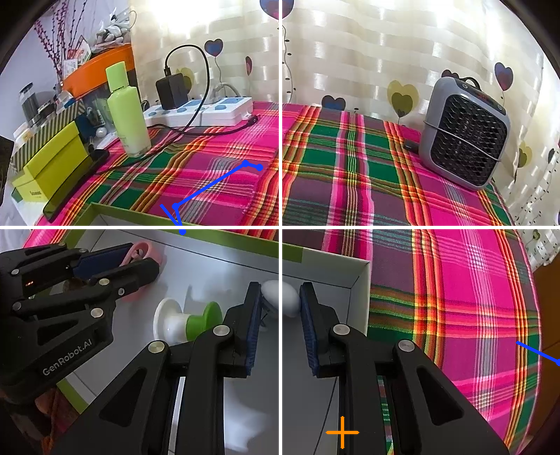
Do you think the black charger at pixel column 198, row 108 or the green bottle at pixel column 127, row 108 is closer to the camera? green bottle
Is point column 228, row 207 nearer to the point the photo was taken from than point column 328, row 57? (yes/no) Yes.
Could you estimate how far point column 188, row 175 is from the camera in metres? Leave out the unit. 0.214
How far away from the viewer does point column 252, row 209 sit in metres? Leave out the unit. 0.180
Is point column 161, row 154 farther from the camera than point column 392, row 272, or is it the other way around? point column 161, row 154
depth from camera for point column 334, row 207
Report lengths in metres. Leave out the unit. 0.180
